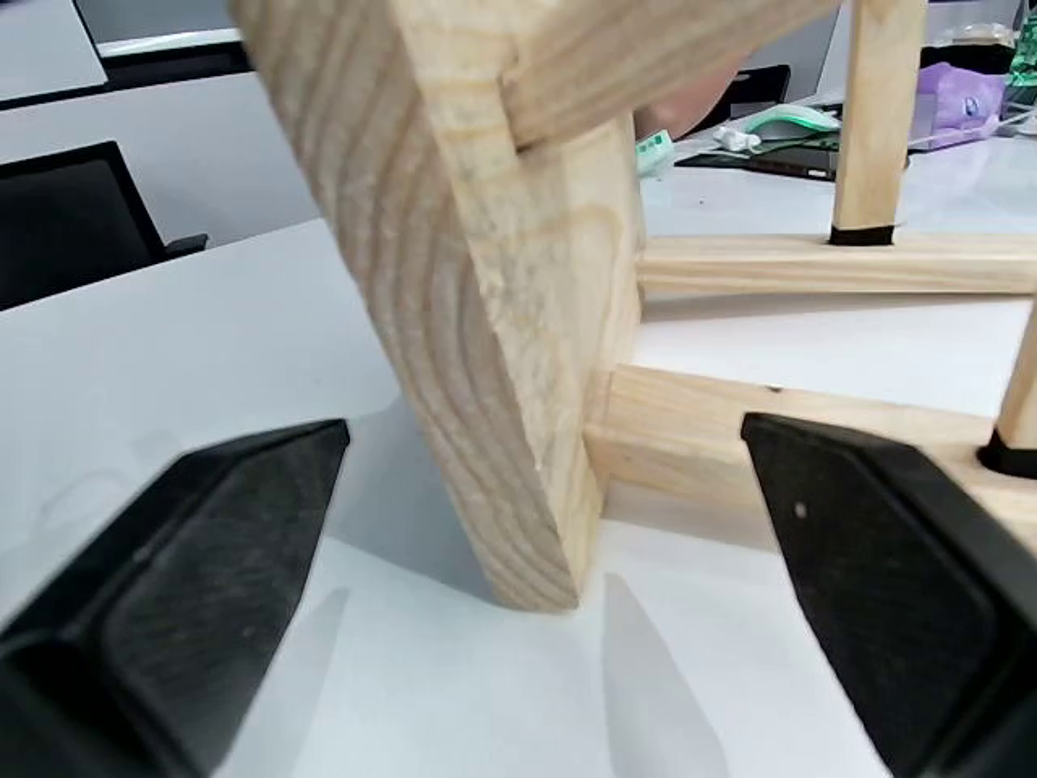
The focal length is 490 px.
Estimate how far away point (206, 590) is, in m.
0.060
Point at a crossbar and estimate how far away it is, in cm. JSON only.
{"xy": [877, 114], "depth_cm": 21.3}
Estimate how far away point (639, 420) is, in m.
0.142
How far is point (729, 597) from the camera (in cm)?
13.2
